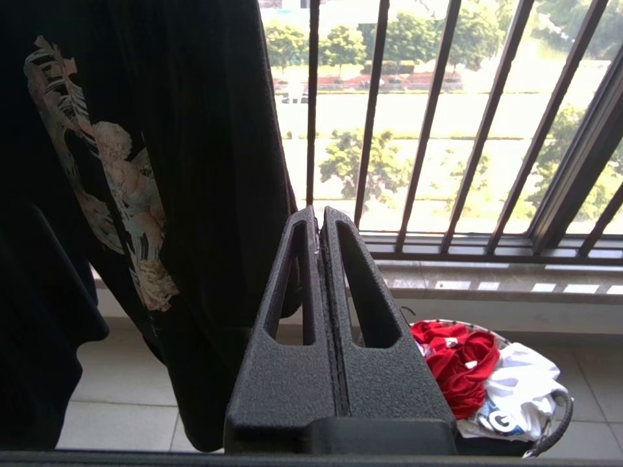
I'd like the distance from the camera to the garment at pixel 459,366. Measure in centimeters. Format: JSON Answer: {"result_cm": 87.7}
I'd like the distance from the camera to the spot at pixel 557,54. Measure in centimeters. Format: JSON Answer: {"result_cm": 86.3}
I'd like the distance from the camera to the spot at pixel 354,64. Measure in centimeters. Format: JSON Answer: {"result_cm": 86.5}
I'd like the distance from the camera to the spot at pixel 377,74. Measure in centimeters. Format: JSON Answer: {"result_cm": 86.6}
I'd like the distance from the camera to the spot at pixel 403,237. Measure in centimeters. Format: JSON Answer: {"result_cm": 116.6}
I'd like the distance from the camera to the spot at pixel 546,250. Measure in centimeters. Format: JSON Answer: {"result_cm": 122.2}
